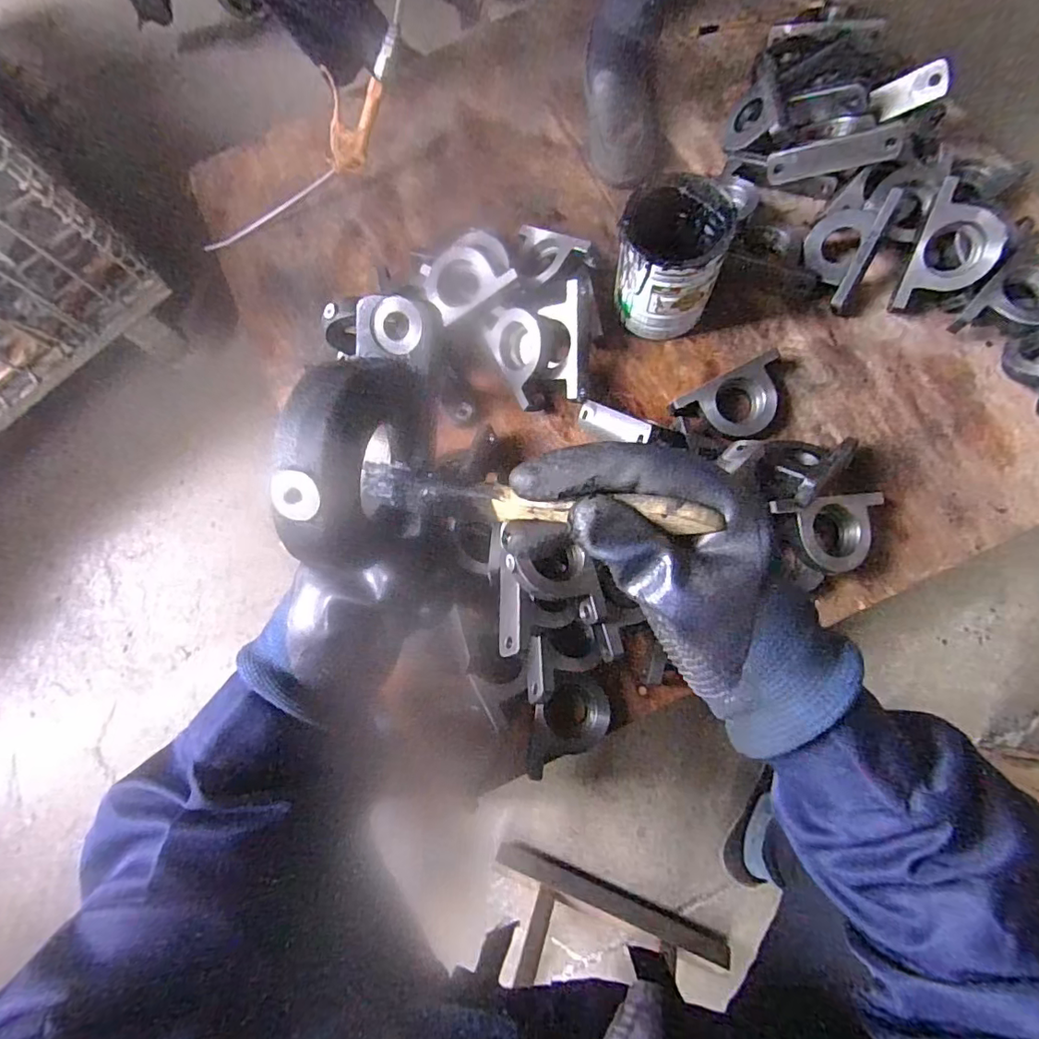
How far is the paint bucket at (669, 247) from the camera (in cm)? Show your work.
Edges: (697, 175), (634, 336)
Physical size ~ 22.0 cm
Size in the image = sqrt((697 - 634)**2 + (336 - 175)**2) = 173 px
Focal length ~ 540 px
Distance = focal length * physical size / size in the image = 540 * 22.0 / 173 = 68.7 cm
